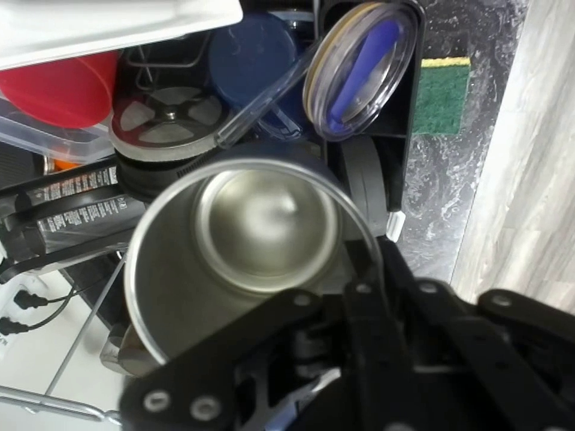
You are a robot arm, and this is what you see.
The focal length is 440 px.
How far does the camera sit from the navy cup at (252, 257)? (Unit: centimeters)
About 21.6 cm
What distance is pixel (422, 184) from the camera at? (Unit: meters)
About 0.560 m
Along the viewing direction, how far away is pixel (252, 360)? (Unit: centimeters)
About 9.8 cm
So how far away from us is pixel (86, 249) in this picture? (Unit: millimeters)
About 432 mm
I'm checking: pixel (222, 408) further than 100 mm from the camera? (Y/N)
N
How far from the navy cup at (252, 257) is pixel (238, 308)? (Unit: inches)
About 1.0 in
